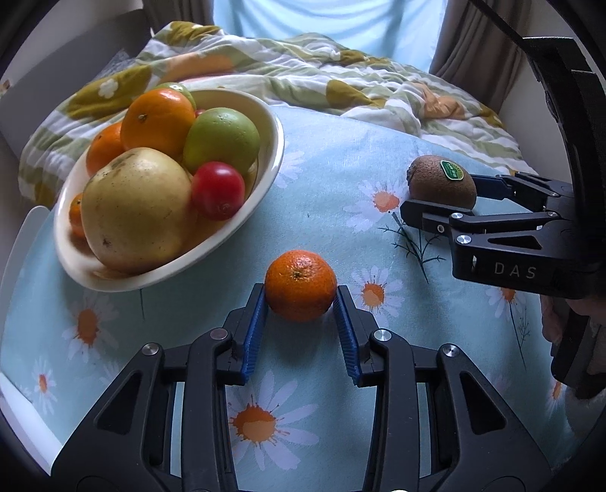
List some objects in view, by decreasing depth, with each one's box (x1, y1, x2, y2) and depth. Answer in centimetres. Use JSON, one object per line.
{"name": "floral bed blanket", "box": [19, 22, 534, 207], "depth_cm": 57.7}
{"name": "green apple", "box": [183, 107, 260, 176], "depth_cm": 12.5}
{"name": "large yellow pear", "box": [81, 148, 197, 274], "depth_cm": 8.7}

